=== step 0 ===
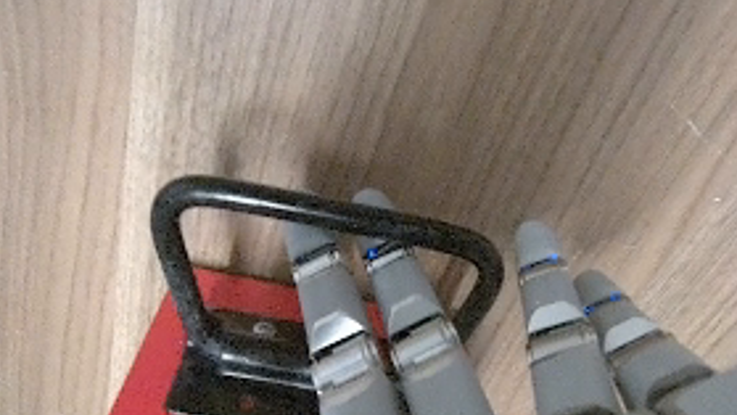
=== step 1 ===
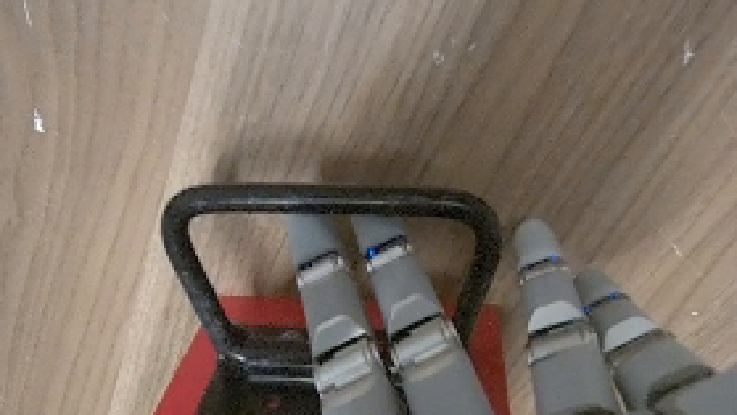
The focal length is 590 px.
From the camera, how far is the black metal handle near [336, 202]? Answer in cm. 14.9 cm
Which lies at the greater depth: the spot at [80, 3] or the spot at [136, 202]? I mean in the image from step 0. The spot at [136, 202]
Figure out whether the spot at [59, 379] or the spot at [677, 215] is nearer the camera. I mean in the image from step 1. The spot at [677, 215]
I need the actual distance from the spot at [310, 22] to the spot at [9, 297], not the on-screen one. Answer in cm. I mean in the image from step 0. 16.7 cm
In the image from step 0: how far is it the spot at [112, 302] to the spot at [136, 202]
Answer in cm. 5.1 cm
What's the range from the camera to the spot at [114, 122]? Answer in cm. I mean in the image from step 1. 20.6 cm
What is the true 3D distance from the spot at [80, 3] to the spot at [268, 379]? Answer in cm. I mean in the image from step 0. 11.3 cm
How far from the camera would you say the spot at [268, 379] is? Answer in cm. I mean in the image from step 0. 17.9 cm
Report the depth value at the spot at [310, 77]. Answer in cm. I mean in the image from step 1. 19.2 cm
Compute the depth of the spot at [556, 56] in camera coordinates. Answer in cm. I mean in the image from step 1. 18.0 cm
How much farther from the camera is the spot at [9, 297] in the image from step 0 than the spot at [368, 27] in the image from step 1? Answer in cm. 6.4 cm
